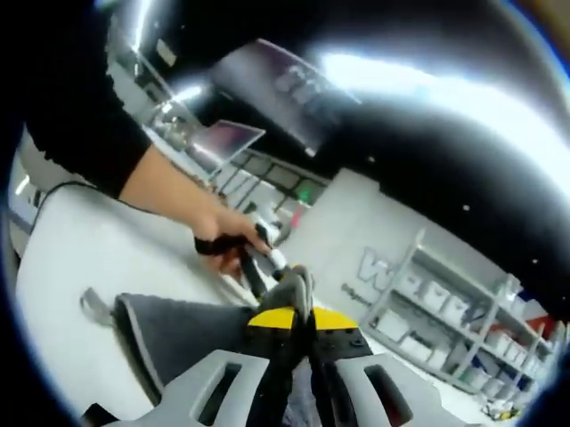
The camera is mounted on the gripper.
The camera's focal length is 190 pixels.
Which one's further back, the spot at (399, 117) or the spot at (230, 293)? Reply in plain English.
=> The spot at (399, 117).
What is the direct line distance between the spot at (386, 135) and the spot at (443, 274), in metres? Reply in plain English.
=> Just about 2.07 metres.
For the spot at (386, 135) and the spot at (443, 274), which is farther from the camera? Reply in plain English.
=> The spot at (386, 135) is the farther one.
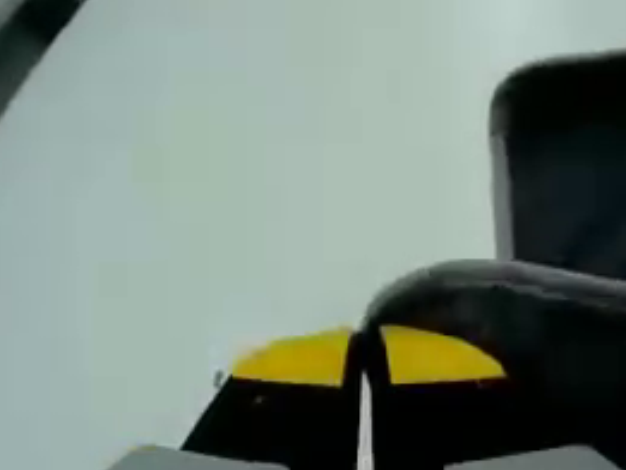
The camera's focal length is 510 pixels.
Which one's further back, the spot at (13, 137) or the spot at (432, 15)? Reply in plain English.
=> The spot at (13, 137).
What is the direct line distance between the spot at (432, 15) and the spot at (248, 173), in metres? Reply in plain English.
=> Just about 0.18 metres.
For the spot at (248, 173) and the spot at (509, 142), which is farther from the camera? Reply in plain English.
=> The spot at (248, 173) is the farther one.
